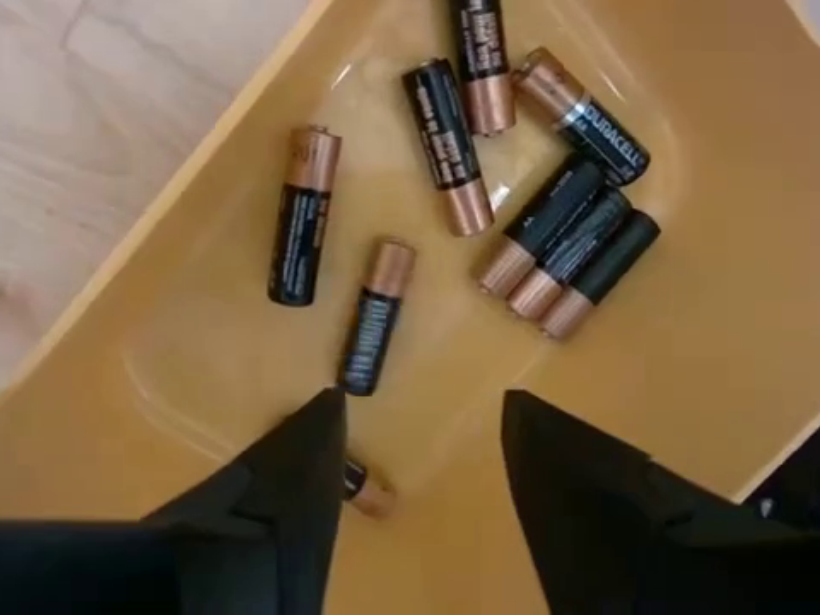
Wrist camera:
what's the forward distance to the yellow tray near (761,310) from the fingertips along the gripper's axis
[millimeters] 37
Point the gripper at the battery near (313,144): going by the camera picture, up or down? up
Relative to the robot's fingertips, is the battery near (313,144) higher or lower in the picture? higher
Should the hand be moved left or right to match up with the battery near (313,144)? left
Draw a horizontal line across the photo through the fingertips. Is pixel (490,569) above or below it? below
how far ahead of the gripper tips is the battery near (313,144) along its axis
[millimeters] 55
